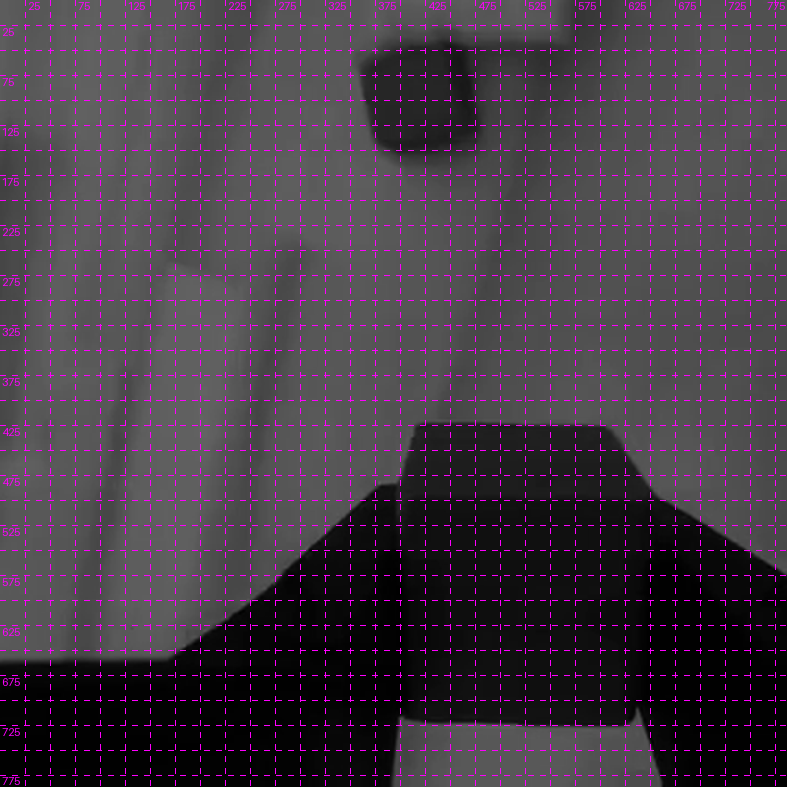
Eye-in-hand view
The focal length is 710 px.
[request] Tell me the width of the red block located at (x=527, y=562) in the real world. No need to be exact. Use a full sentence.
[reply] In reality, the red block located at (x=527, y=562) is 3 centimeters wide.
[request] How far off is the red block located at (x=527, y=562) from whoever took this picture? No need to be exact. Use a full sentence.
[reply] The depth of the red block located at (x=527, y=562) is 8 centimeters.
